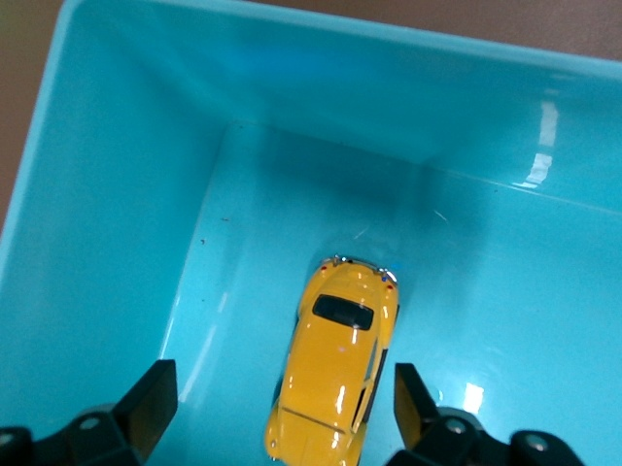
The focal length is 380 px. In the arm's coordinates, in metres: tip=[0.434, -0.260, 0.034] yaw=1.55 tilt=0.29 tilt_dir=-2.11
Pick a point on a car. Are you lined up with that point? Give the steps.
Car: at (335, 379)
Going straight down, the gripper lands at: (292, 366)
Gap right in the image: about 0.019 m
Gap up in the image: about -0.005 m
Image right, in the arm's axes = (cos(yaw), sin(yaw)) = (cos(1.55), sin(1.55)) = (0.021, 1.000)
Image up, in the arm's axes = (-sin(yaw), cos(yaw)) = (-1.000, 0.021)
Move = gap right * image right + gap up * image up = 0.019 * (0.021, 1.000) + (-0.005) * (-1.000, 0.021) = (0.005, 0.019) m
Goal = tip + move = (0.434, -0.260) + (0.005, 0.019) = (0.439, -0.241) m
Length of the move = sqrt(0.005^2 + 0.019^2) = 0.01965 m
Lined up (within 0.02 m)? 0.01965 < 0.02, so yes
